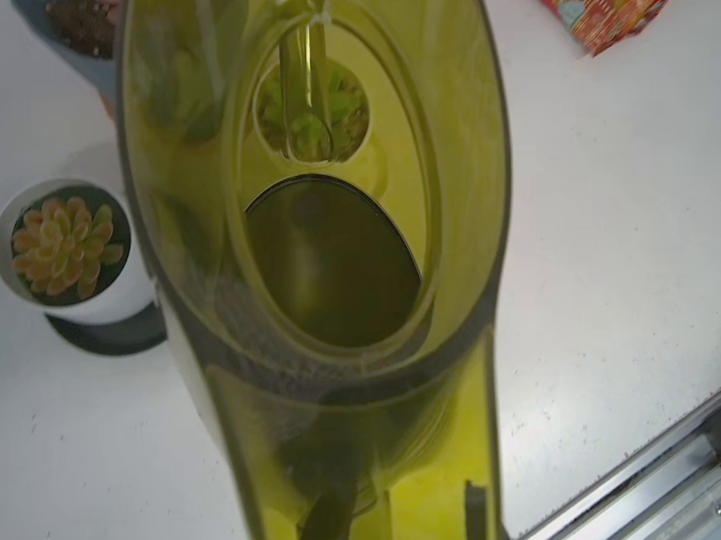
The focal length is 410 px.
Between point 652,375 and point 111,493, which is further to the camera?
point 652,375

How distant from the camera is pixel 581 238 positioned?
0.412 metres

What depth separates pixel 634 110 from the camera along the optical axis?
1.462 ft

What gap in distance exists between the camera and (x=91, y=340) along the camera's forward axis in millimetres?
356

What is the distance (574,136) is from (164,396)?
473 millimetres

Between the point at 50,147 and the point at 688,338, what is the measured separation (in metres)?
0.644

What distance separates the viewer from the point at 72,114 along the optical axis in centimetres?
40.2

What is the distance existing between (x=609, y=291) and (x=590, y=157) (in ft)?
0.449

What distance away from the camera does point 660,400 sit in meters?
0.384

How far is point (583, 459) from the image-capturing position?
0.369 m

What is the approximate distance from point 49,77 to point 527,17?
0.501 metres

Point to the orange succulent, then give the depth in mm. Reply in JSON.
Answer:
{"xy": [61, 250], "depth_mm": 303}

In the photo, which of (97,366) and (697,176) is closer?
(97,366)

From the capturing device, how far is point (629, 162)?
43.2 centimetres

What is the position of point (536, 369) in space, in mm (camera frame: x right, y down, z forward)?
(169, 89, 383)

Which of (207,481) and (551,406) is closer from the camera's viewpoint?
(207,481)

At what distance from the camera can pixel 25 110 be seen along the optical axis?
40.0 centimetres

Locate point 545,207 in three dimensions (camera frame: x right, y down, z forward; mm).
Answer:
(193, -60, 416)
